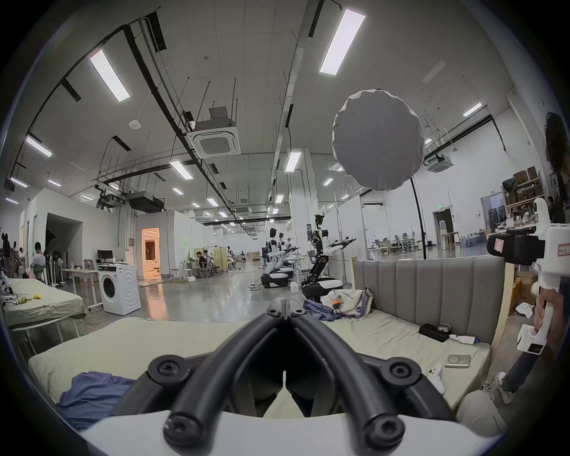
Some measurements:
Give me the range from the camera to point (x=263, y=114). Somewhere near 4.7 meters.
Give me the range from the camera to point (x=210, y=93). Somewhere near 3.4 meters.
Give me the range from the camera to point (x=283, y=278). Somewhere near 4.2 meters.
